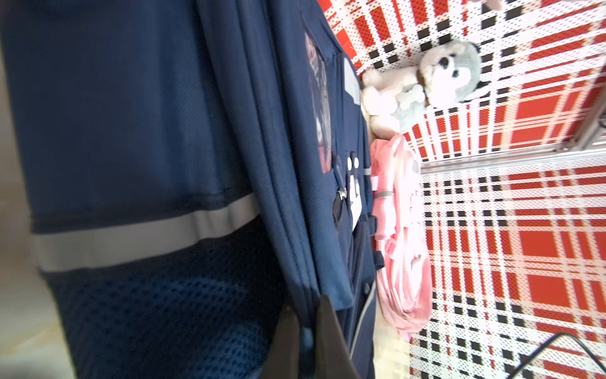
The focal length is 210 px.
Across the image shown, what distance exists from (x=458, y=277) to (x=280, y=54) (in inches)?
33.36

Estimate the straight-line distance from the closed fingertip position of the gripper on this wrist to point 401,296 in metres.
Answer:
0.438

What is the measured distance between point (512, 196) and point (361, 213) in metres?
0.661

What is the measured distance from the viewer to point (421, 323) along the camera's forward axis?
49.5cm

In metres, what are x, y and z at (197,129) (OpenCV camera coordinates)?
(-0.036, -0.018, 0.072)

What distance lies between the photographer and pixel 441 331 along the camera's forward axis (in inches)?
26.14

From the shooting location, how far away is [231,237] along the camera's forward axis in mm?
85

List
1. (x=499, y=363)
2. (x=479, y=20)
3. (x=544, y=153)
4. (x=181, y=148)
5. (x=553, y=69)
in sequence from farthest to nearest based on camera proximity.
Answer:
(x=544, y=153) → (x=499, y=363) → (x=553, y=69) → (x=479, y=20) → (x=181, y=148)

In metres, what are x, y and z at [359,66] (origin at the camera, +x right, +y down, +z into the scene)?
(0.129, -0.271, 0.507)

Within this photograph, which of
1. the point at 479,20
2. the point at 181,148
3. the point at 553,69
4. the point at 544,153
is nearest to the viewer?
the point at 181,148

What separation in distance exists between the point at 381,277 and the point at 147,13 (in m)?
0.476

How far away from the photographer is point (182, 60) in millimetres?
69

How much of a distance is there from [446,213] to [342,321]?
2.423ft

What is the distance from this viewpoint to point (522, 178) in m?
0.670

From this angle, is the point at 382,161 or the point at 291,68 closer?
the point at 291,68

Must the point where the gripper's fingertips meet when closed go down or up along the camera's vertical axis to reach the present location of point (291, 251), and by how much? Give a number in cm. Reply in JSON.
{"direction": "up", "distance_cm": 2.7}

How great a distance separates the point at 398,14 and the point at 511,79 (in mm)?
303

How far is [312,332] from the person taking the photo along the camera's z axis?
82mm

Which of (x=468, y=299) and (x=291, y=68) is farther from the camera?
(x=468, y=299)

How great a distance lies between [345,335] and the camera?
191 millimetres

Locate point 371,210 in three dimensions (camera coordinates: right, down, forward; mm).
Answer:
(128, 42, 408)

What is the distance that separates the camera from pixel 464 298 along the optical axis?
2.160ft

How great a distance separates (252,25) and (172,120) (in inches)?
1.61

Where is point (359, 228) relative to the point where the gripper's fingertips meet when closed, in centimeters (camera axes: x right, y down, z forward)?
(7.8, 0.5, 21.0)

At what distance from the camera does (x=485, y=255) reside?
26.03 inches

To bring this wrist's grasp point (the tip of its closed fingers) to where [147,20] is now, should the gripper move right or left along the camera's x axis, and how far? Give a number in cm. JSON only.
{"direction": "left", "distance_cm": 4.9}

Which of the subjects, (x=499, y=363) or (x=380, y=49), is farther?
(x=499, y=363)
